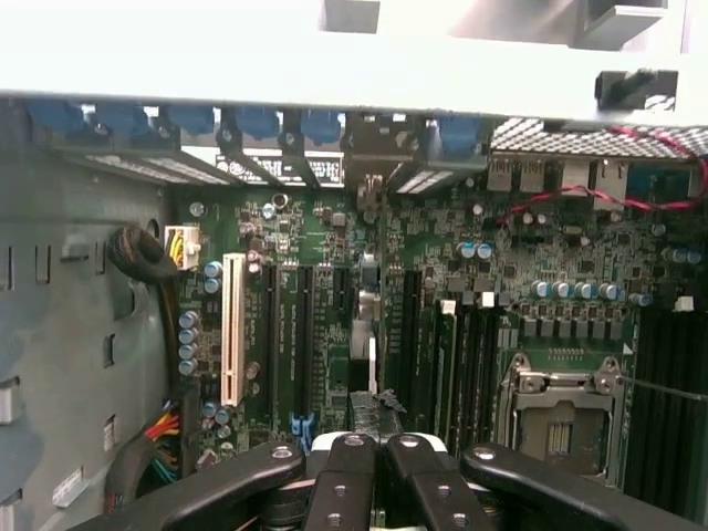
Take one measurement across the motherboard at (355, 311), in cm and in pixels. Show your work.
Real span ≈ 27.5 cm
Edge pixels: (179, 303), (640, 324)
Span in pixels = √((640 − 179)² + (324 − 303)²) = 461 px
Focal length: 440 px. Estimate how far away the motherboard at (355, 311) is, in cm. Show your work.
Depth = focal length × real span / span in pixels = 440 × 27.5 / 461 = 26.2 cm
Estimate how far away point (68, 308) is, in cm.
16.7
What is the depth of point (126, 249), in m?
0.189
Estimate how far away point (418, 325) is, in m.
0.257
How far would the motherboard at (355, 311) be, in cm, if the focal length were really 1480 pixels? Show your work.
Depth = focal length × real span / span in pixels = 1480 × 27.5 / 461 = 88.3 cm
